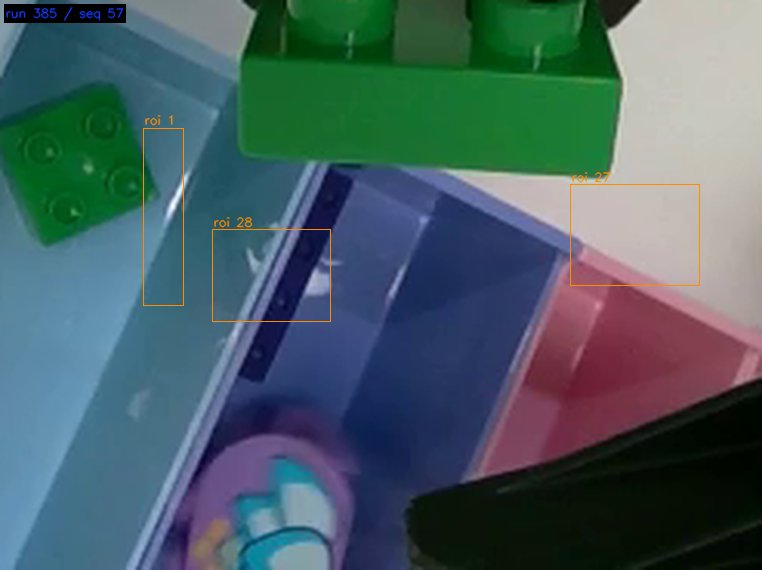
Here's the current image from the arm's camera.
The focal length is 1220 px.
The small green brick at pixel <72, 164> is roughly 3.3 cm across.
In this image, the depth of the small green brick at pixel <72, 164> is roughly 30.1 cm.
